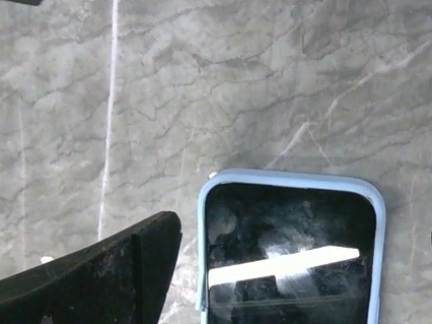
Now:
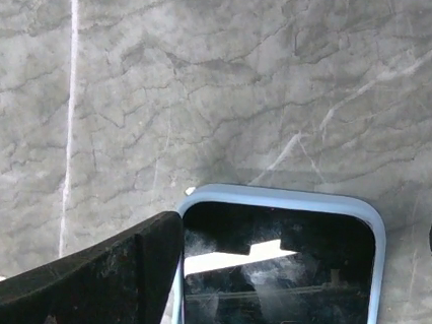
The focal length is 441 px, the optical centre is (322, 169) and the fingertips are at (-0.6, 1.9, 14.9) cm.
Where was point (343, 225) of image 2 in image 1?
[347, 201]
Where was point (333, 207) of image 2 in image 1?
[338, 185]
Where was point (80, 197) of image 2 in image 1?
[117, 183]
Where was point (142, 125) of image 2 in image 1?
[171, 118]
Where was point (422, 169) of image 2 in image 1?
[417, 151]
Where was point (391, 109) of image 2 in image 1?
[388, 98]
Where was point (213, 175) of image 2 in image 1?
[232, 160]
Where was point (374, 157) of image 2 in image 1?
[374, 142]
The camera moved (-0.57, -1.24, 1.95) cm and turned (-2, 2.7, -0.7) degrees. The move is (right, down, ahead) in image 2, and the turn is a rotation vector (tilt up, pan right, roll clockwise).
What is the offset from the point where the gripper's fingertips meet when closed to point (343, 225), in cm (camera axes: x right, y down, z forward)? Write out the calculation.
In image 1: (347, 201)
Lens distortion: small
Corrected for the turn = (347, 201) rotated by (2, -2.7, 0.7) degrees = (326, 186)
Shift in y = 186 - 225 = -39 px
Pixels from centre = 186 - 169 = 17 px
Depth = (focal length * move down - pixels from centre * move ahead) / shift = (441 * (-1.24) - 17 * 1.95) / (-39) = (-546.84 - 33.15) / (-39) = -579.99 / (-39) = 14.9 cm
Right of the camera = (x - centre x) * depth / focal length = (343 - 322) * 14.9 / 441 = 0.7 cm
Down from the camera = (y - centre y) * depth / focal length = (225 - 169) * 14.9 / 441 = 1.9 cm
Offset = (right, down, depth) - fingertips = (0.7, 1.9, 14.9) - (-0.6, 1.9, 14.9) = (1.3, 0.0, 0.0) cm
Between the fingers? yes
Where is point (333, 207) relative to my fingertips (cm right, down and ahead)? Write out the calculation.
In image 1: (338, 185)
Lens distortion: small
Corrected for the turn = (338, 185) rotated by (2, -2.7, 0.7) degrees = (317, 170)
Shift in y = 170 - 207 = -37 px
Pixels from centre = 170 - 169 = 1 px
Depth = (focal length * move down - pixels from centre * move ahead) / shift = (441 * (-1.24) - 1 * 1.95) / (-37) = (-546.84 - 1.95) / (-37) = -548.79 / (-37) = 14.8 cm
Right of the camera = (x - centre x) * depth / focal length = (333 - 322) * 14.8 / 441 = 0.4 cm
Down from the camera = (y - centre y) * depth / focal length = (207 - 169) * 14.8 / 441 = 1.3 cm
Offset = (right, down, depth) - fingertips = (0.4, 1.3, 14.8) - (-0.6, 1.9, 14.9) = (1.0, -0.6, -0.1) cm
Between the fingers? yes
